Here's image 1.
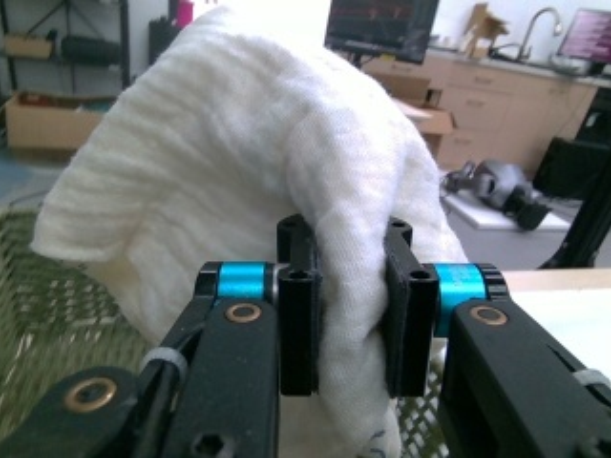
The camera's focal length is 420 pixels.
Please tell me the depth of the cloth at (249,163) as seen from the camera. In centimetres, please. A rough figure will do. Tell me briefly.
The depth of the cloth at (249,163) is 12 centimetres.
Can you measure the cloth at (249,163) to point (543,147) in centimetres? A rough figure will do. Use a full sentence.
The segment joining the cloth at (249,163) and point (543,147) has a length of 369 centimetres.
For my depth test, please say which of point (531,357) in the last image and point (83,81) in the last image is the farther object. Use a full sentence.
Measured from the camera, the farther of point (531,357) in the last image and point (83,81) in the last image is point (83,81) in the last image.
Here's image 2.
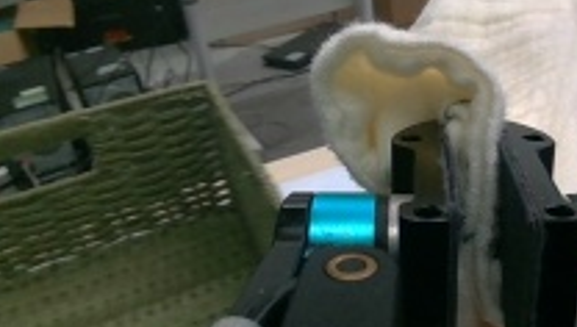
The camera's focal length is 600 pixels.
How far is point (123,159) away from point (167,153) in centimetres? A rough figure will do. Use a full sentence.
A string stretched from point (123,159) to point (167,153) would measure 3 centimetres.
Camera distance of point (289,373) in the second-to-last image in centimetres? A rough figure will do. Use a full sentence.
The photo places point (289,373) in the second-to-last image at a depth of 9 centimetres.
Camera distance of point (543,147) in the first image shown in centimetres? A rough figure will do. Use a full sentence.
The camera is separated from point (543,147) in the first image shown by 324 centimetres.
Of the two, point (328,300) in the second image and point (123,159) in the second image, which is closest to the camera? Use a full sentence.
The nearer to the camera, of point (328,300) in the second image and point (123,159) in the second image, is point (328,300) in the second image.
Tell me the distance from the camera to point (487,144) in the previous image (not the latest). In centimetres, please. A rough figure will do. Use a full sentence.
The camera is separated from point (487,144) in the previous image (not the latest) by 309 centimetres.
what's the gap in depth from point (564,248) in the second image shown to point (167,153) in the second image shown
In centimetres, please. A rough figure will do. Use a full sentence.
The depth of point (167,153) in the second image shown minus the depth of point (564,248) in the second image shown comes out to 41 centimetres.
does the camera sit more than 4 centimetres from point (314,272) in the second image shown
Yes
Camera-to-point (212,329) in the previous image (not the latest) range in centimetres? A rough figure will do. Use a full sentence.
Point (212,329) in the previous image (not the latest) appears at a camera distance of 7 centimetres.
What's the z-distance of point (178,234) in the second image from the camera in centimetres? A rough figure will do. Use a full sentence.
The camera sees point (178,234) in the second image at a depth of 50 centimetres.
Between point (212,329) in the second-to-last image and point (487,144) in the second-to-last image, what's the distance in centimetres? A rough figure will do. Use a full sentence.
Point (212,329) in the second-to-last image and point (487,144) in the second-to-last image sit about 338 centimetres from each other.
